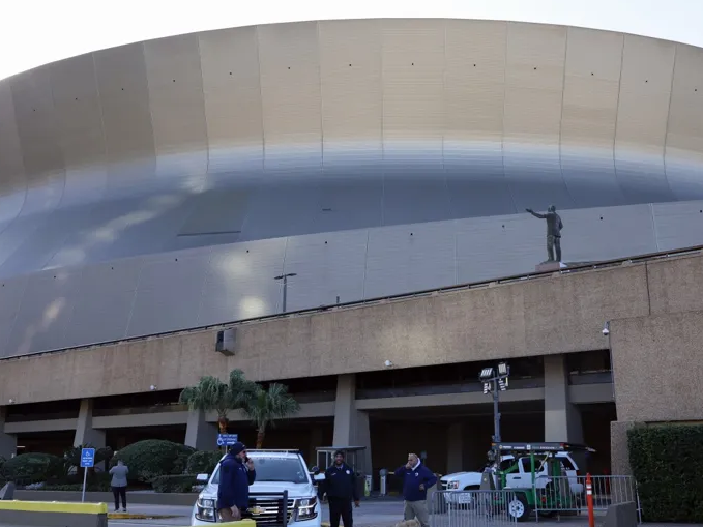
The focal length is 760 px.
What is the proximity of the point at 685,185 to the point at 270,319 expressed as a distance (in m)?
27.1

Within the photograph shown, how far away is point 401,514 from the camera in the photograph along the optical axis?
2108cm

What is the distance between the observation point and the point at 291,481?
38.4 feet

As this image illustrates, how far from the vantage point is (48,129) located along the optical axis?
53469 millimetres

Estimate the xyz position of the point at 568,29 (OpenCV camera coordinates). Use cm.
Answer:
(1255, -1349, 4346)

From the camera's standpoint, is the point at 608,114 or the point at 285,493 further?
the point at 608,114

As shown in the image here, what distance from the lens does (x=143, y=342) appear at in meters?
38.1

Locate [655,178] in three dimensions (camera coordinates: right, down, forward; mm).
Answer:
(18211, -5079, 44804)

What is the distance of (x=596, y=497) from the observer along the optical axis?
1722 centimetres

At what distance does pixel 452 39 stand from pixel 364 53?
17.2 ft

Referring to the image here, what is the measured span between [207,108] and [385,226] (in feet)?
51.7

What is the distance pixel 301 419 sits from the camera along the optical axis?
3642cm

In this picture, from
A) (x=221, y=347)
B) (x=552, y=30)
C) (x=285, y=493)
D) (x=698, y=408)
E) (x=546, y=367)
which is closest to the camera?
(x=285, y=493)

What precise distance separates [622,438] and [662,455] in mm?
1535

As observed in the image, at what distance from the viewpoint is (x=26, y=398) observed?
4268 centimetres

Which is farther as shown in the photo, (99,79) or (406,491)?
(99,79)

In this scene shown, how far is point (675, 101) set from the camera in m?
45.1

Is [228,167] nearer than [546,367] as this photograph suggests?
No

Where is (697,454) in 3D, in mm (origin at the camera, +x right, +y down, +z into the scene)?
(7521, 4143, 16182)

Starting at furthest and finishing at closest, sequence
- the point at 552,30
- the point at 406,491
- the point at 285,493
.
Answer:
the point at 552,30, the point at 406,491, the point at 285,493

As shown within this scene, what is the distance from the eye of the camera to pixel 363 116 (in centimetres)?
4634

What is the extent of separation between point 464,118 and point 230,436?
2713 cm

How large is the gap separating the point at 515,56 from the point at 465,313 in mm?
21858
